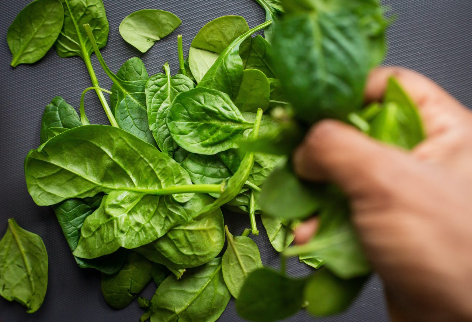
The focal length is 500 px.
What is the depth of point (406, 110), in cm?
18.1
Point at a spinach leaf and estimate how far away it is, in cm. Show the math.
Position in the image: (99, 166)
Opposite edges: (24, 166), (187, 173)
Apparent size = √((187 − 24)² + (173 − 166)²) = 163 px
True size ≈ 9.1 cm
Depth = focal length × true size / apparent size = 500 × 9.1 / 163 = 27.9 cm
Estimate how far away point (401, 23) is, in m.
0.31
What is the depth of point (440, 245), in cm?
17.1
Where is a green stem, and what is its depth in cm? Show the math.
Position in the image: (253, 214)
Opposite edges: (251, 190), (254, 235)
Apparent size = √((254 − 251)² + (235 − 190)²) = 45 px
True size ≈ 2.7 cm
Depth = focal length × true size / apparent size = 500 × 2.7 / 45 = 30.0 cm
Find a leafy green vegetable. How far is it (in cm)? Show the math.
Position in the image: (162, 103)
Opposite edges: (161, 150), (167, 64)
Apparent size = √((167 − 161)² + (150 − 64)²) = 86 px
True size ≈ 5.0 cm
Depth = focal length × true size / apparent size = 500 × 5.0 / 86 = 29.1 cm
